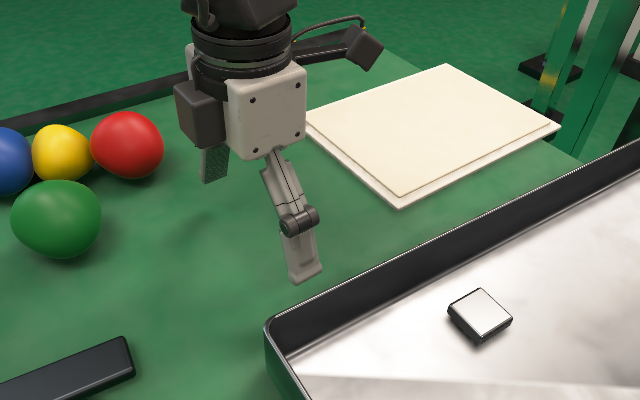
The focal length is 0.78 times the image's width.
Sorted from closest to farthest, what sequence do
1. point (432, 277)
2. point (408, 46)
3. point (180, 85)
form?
point (180, 85), point (432, 277), point (408, 46)

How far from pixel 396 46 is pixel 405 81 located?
6.805ft

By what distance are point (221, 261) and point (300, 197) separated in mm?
128

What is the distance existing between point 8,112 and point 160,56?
0.728m

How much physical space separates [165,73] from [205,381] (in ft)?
7.178

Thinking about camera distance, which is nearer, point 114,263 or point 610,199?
point 114,263

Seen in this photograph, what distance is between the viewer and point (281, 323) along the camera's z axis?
0.351 m

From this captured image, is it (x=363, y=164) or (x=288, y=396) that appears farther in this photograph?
(x=363, y=164)

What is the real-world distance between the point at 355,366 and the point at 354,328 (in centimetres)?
3.3

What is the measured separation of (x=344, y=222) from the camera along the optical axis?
1.621 ft

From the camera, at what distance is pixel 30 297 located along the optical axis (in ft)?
1.358

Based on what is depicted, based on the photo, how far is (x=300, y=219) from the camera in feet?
1.160

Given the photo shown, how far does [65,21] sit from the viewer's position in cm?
271.4

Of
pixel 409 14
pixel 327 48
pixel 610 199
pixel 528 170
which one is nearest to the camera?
pixel 327 48

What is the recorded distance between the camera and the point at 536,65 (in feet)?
8.041

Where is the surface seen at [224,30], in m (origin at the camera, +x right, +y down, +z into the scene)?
(-0.056, -0.099, 0.293)

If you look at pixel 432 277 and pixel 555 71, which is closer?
pixel 432 277

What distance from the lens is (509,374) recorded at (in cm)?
37.5

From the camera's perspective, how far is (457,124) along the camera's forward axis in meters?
0.616

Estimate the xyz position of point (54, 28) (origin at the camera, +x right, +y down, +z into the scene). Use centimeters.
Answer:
(-140.2, -90.6, 264.4)

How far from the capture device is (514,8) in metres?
3.112

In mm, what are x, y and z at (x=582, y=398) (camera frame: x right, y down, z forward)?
(191, 144, 363)

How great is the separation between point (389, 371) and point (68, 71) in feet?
7.857
